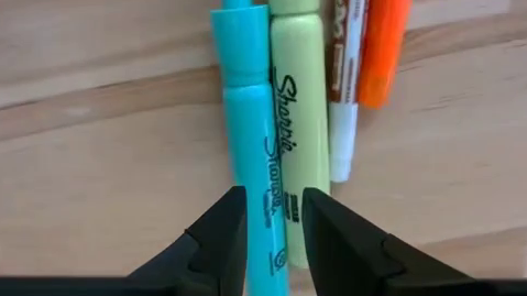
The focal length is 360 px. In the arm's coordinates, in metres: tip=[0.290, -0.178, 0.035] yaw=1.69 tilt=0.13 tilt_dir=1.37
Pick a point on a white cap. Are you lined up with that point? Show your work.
White cap: at (341, 111)
Going straight down, the gripper lands at: (268, 172)
Error right in the image ≈ 0.029 m
Error up in the image ≈ 0.020 m
Image right, in the arm's axes = (cos(yaw), sin(yaw)) = (cos(1.69), sin(1.69)) = (-0.119, 0.993)
Image up, in the arm's axes = (-sin(yaw), cos(yaw)) = (-0.993, -0.119)
Move = error right * image right + error up * image up = 0.029 * (-0.119, 0.993) + 0.020 * (-0.993, -0.119) = (-0.023, 0.026) m
Goal = tip + move = (0.290, -0.178) + (-0.023, 0.026) = (0.267, -0.152) m
Distance to move = sqrt((-0.023)^2 + 0.026^2) = 0.035 m
Lined up (within 0.02 m)? 0.035 >= 0.02, so no
